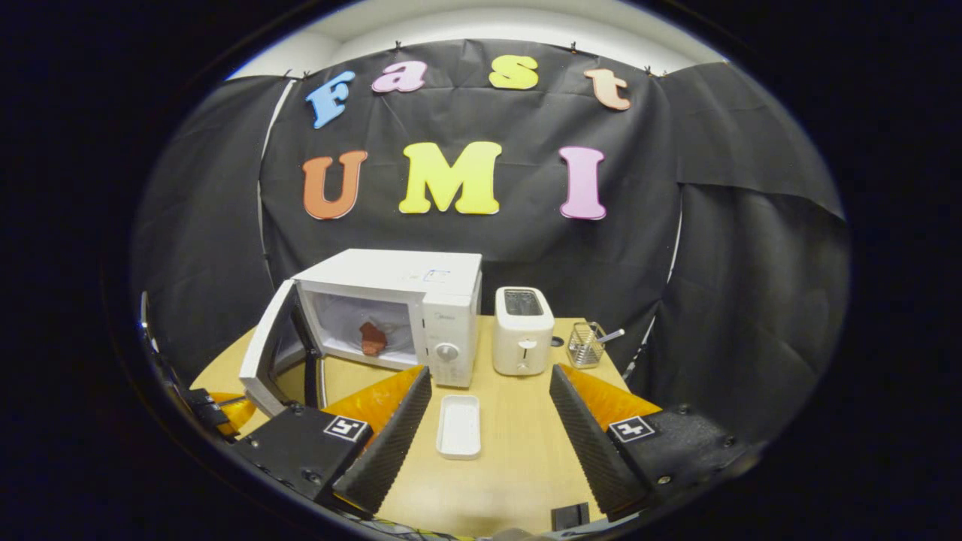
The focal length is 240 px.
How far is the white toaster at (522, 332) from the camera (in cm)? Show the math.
Physical span: about 12.8 cm
Edge pixels: (493, 330), (552, 334)
Apparent span = sqrt((552 - 493)^2 + (334 - 330)^2) = 59 px
Distance = focal length * physical span / apparent span = 240 * 12.8 / 59 = 52.1 cm
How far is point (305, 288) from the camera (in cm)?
41.0
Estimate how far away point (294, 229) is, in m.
0.806
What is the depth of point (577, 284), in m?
0.871
